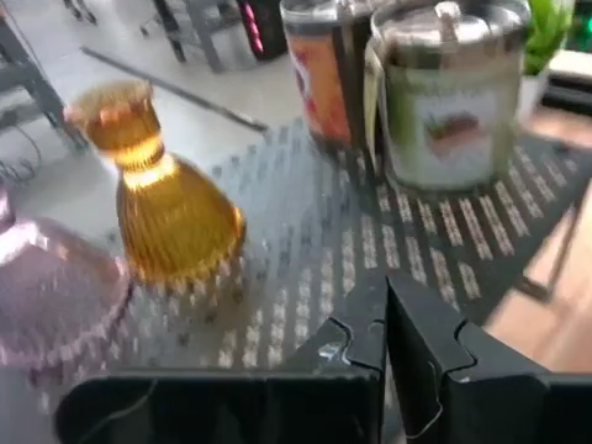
What would a ruler say the orange label at [313, 57] is, lengthwise, in centimeters?
6.2 centimetres
Let me know the depth of the amber ribbed candle stick holder at [179, 220]. [centimeters]
21.5 centimetres
The amber ribbed candle stick holder at [179, 220] and the orange label at [313, 57]: distance, in centimeters?
12.0 centimetres
If I'm looking through this camera, how far away is the orange label at [313, 57], in centimeters?
23.3 centimetres
